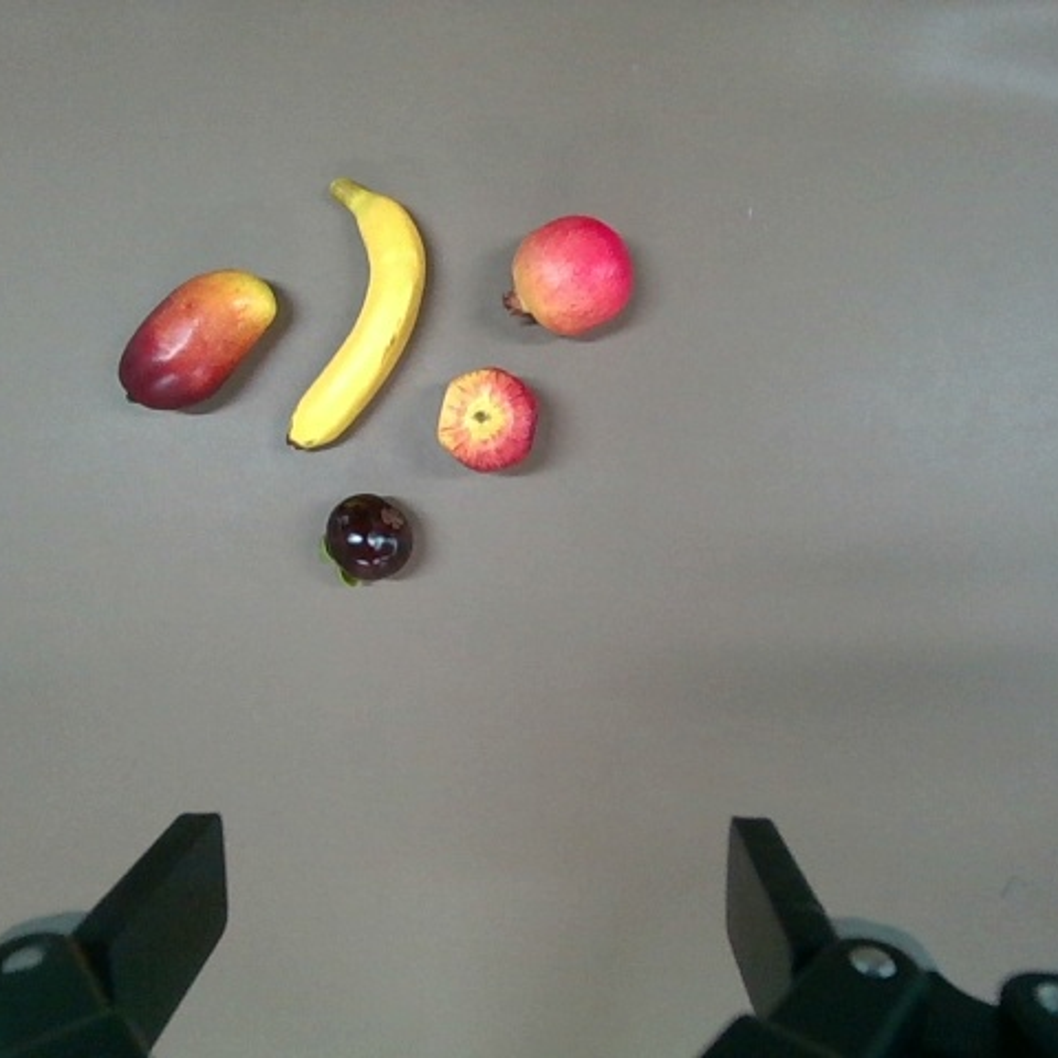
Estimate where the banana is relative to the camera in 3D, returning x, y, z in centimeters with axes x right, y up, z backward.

(-11.7, 11.6, -58.3)

